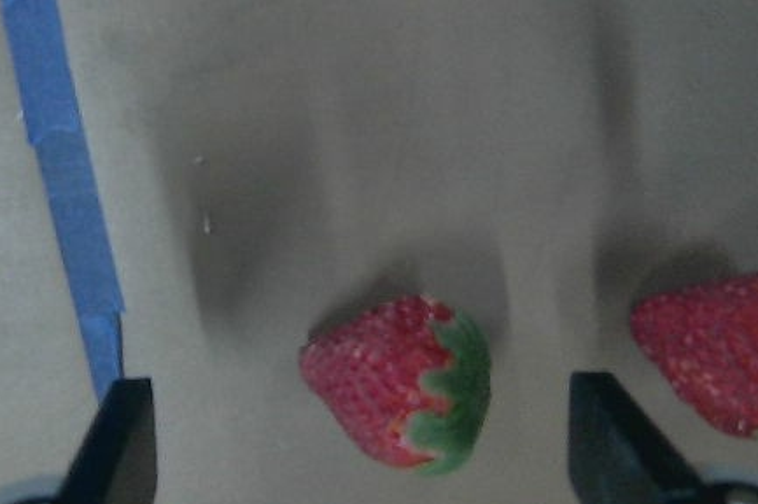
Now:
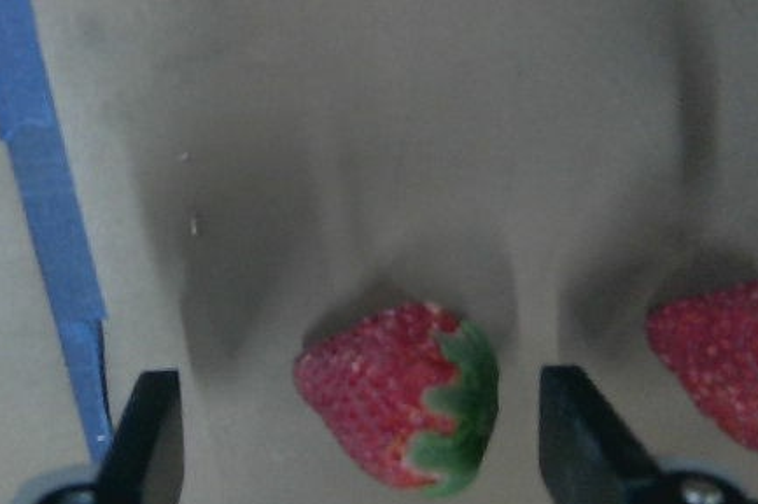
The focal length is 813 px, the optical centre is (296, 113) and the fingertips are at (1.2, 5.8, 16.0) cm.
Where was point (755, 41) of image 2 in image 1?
[724, 53]
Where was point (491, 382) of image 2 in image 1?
[483, 367]
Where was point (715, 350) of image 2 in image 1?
[691, 340]
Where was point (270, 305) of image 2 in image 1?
[278, 298]
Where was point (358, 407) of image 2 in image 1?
[359, 390]
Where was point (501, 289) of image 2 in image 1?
[494, 283]
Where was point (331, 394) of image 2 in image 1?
[335, 380]
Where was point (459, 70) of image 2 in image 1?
[452, 81]
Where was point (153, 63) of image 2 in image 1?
[171, 74]
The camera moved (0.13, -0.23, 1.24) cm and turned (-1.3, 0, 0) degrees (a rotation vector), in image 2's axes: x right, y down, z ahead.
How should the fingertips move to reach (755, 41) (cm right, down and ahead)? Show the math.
Same point in image 1: (724, 53)
Lens distortion: small
Without the rotation = (724, 53) rotated by (1.3, 0, 0) degrees = (725, 34)
Parallax in x = 725 - 755 = -30 px
Pixels from centre = 725 - 296 = 429 px
Depth = (focal length * move right - pixels from centre * move ahead) / parallax = (813 * 0.13 - 429 * 1.24) / (-30) = (105.69 - 531.96) / (-30) = -426.27 / (-30) = 14.2 cm
Right of the camera = (x - centre x) * depth / focal length = (755 - 296) * 14.2 / 813 = 8.0 cm
Down from the camera = (y - centre y) * depth / focal length = (41 - 113) * 14.2 / 813 = -1.3 cm
Offset = (right, down, depth) - fingertips = (8.0, -1.3, 14.2) - (1.2, 5.8, 16.0) = (6.8, -7.1, -1.8) cm
Between the fingers? no
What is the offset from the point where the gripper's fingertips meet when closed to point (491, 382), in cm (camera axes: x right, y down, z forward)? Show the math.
Same point in image 1: (483, 367)
Lens distortion: small
Without the rotation = (483, 367) rotated by (1.3, 0, 0) degrees = (482, 347)
Parallax in y = 347 - 382 = -35 px
Pixels from centre = 347 - 113 = 234 px
Depth = (focal length * move down - pixels from centre * move ahead) / parallax = (813 * (-0.23) - 234 * 1.24) / (-35) = (-186.99 - 290.16) / (-35) = -477.15 / (-35) = 13.6 cm
Right of the camera = (x - centre x) * depth / focal length = (491 - 296) * 13.6 / 813 = 3.3 cm
Down from the camera = (y - centre y) * depth / focal length = (382 - 113) * 13.6 / 813 = 4.5 cm
Offset = (right, down, depth) - fingertips = (3.3, 4.5, 13.6) - (1.2, 5.8, 16.0) = (2.1, -1.3, -2.4) cm
Between the fingers? maybe
